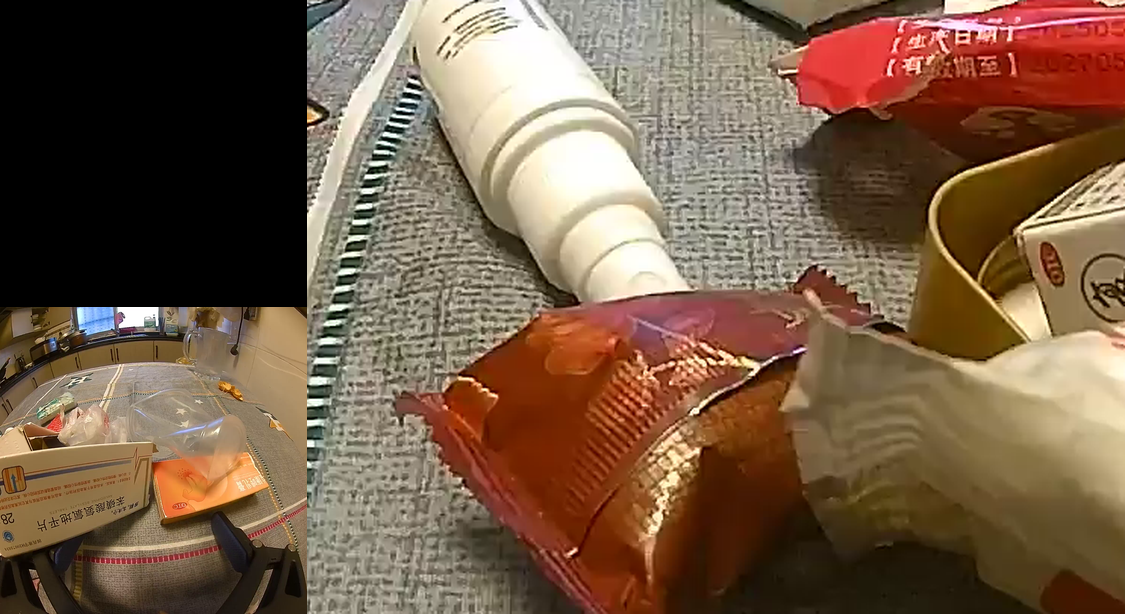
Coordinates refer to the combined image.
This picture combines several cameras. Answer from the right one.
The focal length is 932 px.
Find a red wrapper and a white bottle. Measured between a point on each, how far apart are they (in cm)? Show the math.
Red wrapper: at (1031, 57), depth ≈ 13.0 cm
White bottle: at (547, 141), depth ≈ 14.5 cm
Offset across the image ≈ 7.8 cm
Depth offset = 14.5 − 13.0 = 1.5 cm
Distance = √(offset across the image² + depth offset²) = √(7.8² + 1.5²) = 7.9 cm
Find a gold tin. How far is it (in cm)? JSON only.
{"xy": [979, 225], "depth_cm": 13.2}
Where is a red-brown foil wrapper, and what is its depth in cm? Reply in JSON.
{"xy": [638, 453], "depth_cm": 9.3}
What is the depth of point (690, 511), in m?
0.09
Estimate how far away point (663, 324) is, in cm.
10.4
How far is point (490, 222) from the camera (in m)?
0.16
